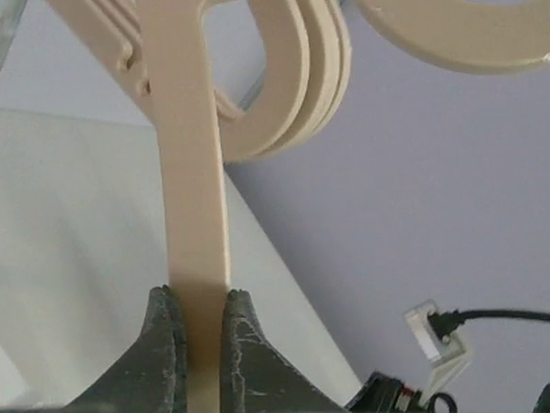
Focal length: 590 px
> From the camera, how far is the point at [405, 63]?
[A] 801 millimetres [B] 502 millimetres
[A]
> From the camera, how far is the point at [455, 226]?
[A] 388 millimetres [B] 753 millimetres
[B]
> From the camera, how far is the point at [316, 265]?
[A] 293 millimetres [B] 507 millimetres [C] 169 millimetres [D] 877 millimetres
[D]
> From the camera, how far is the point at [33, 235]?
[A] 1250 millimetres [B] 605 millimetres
[B]
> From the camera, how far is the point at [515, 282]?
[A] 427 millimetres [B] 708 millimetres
[B]
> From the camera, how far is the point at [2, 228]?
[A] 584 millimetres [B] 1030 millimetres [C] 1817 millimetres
[A]
